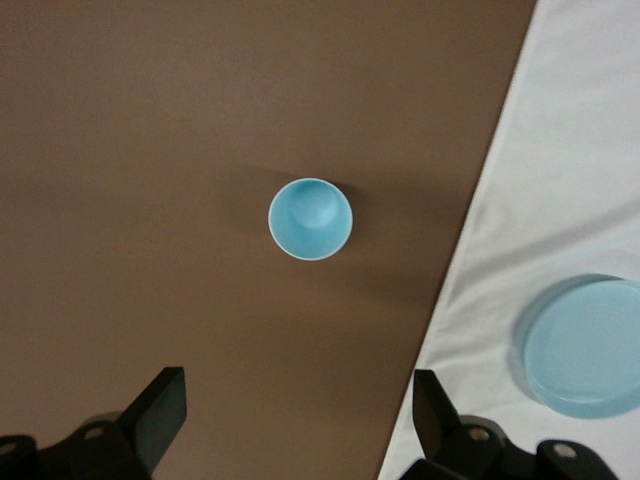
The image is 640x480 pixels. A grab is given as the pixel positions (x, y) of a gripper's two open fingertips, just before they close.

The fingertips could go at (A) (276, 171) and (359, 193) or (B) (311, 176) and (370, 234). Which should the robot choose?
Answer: B

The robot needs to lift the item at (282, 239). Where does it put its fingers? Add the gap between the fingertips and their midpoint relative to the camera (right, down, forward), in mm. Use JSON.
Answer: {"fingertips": [[266, 210], [354, 227]], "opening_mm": 90, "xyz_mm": [-13, -25, 393]}

